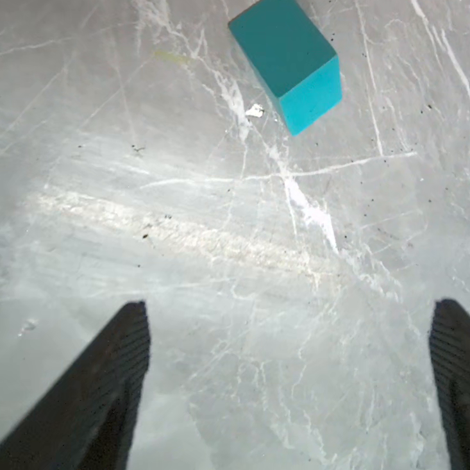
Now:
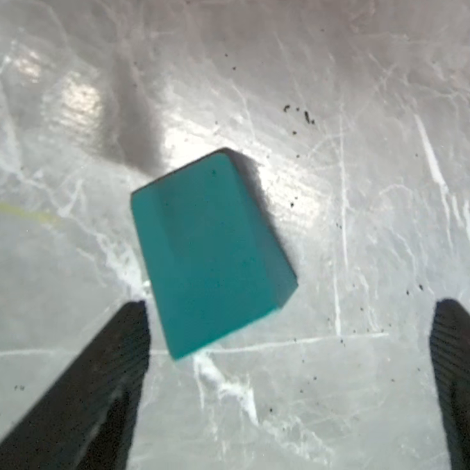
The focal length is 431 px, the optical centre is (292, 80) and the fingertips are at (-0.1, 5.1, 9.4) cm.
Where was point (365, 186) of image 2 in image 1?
[375, 22]
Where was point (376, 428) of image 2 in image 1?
[428, 256]
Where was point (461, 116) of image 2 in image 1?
out of view
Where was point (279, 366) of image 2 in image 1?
[345, 188]
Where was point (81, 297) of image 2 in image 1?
[206, 127]
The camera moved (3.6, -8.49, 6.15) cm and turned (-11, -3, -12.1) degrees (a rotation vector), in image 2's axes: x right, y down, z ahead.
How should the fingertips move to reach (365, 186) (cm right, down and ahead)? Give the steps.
In image 1: (375, 22)
Lens distortion: small
Corrected for the turn = (375, 22) rotated by (11, 3, 12.1) degrees = (423, -44)
Disparity in y = -44 - 186 = -230 px
Pixels from centre = -44 - 80 = -124 px
Depth = (focal length * move down - pixels from centre * move ahead) / disparity = (431 * (-8.49) - (-124) * 6.15) / (-230) = (-3659.19 - (-762.6)) / (-230) = -2896.59 / (-230) = 12.6 cm
Right of the camera ≈ 2.2 cm
Down from the camera ≈ 2.9 cm
Offset = (right, down, depth) - fingertips = (2.2, 2.9, 12.6) - (-0.1, 5.1, 9.4) = (2.3, -2.2, 3.2) cm
Between the fingers? no
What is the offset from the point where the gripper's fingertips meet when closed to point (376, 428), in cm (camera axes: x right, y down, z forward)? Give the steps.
In image 1: (428, 256)
Lens distortion: small
Corrected for the turn = (428, 256) rotated by (11, 3, 12.1) degrees = (414, 193)
Disparity in y = 193 - 428 = -235 px
Pixels from centre = 193 - 80 = 113 px
Depth = (focal length * move down - pixels from centre * move ahead) / disparity = (431 * (-8.49) - 113 * 6.15) / (-235) = (-3659.19 - 694.95) / (-235) = -4354.14 / (-235) = 18.5 cm
Right of the camera ≈ 3.7 cm
Down from the camera ≈ 14.0 cm
Offset = (right, down, depth) - fingertips = (3.7, 14.0, 18.5) - (-0.1, 5.1, 9.4) = (3.8, 8.9, 9.1) cm
Between the fingers? no
